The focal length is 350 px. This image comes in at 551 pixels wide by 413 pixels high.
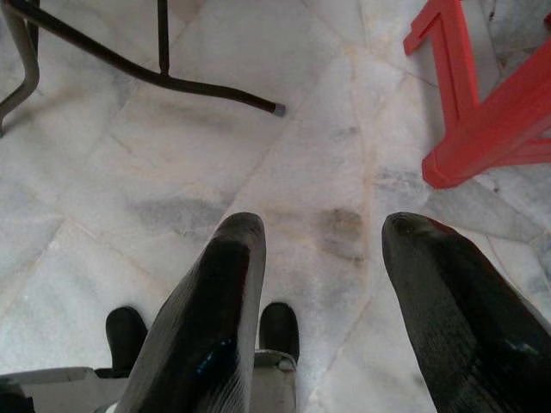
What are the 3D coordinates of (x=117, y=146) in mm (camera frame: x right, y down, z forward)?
(-335, -123, 733)

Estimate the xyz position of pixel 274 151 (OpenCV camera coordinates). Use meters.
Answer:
(-0.003, -0.107, 0.711)

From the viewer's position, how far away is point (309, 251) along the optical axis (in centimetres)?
67.0

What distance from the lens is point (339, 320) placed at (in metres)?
0.644

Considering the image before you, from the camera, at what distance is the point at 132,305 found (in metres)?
0.665

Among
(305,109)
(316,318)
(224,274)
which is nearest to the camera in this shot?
(224,274)

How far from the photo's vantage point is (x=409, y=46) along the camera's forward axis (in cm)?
71.7

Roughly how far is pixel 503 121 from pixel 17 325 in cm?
90.7

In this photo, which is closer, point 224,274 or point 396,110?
point 224,274

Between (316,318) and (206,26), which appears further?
(206,26)

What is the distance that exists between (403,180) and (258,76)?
14.74 inches

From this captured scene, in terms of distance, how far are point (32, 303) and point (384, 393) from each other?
2.269 feet

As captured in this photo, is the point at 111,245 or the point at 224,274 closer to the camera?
the point at 224,274

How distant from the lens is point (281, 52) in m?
0.755

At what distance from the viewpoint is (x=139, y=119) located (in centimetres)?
74.3

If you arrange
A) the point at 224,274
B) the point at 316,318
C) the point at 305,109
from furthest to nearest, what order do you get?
1. the point at 305,109
2. the point at 316,318
3. the point at 224,274

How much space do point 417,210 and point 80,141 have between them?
2.349 feet

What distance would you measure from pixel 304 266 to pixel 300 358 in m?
0.167

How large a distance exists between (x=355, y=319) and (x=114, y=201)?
0.530 meters

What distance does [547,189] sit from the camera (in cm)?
67.7

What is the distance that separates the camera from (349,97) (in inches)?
28.58

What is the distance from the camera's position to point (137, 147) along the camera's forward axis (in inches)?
28.72

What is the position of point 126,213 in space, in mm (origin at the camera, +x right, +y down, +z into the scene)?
(-303, 19, 701)
